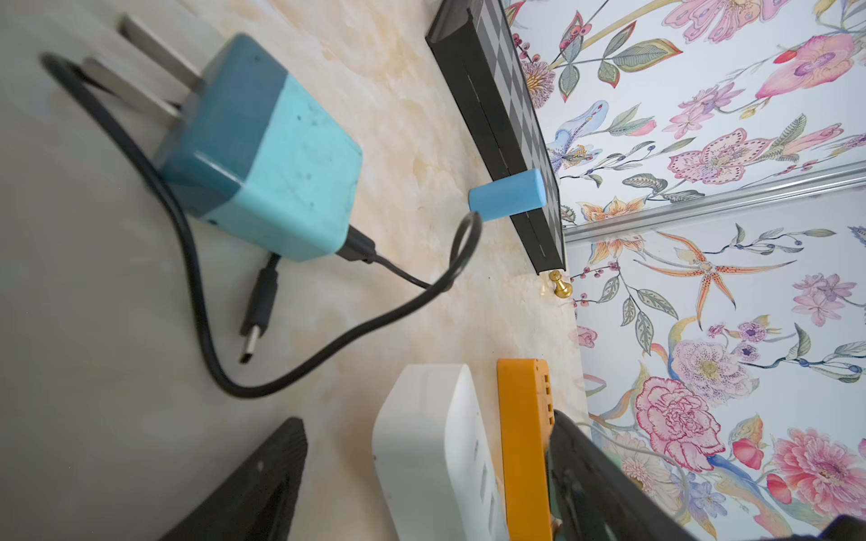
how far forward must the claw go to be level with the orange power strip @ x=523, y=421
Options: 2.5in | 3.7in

3.7in

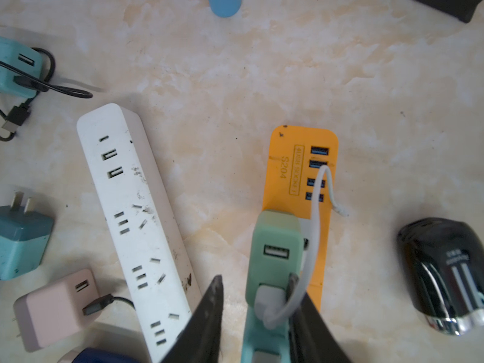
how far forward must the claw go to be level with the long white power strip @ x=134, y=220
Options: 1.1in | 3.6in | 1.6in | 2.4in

2.4in

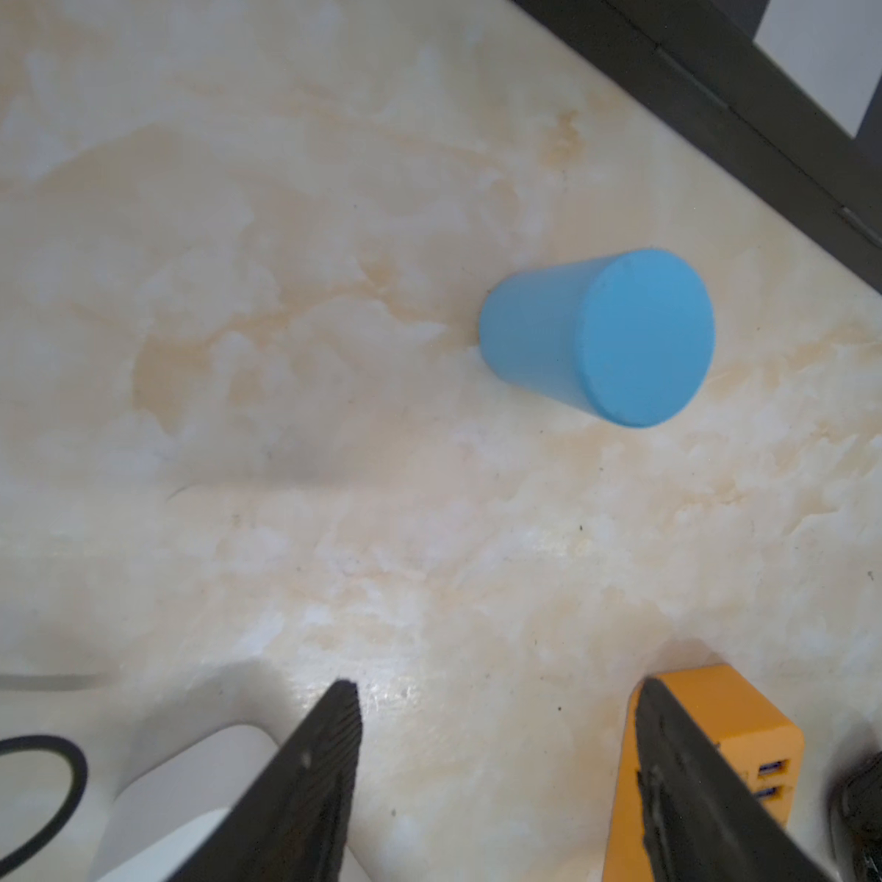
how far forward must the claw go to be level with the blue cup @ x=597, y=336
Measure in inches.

0.8in

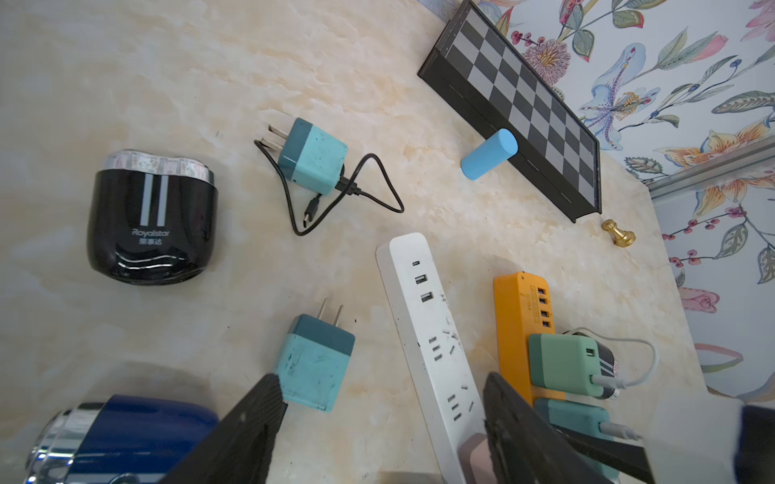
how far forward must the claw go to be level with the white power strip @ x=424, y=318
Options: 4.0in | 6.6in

4.0in

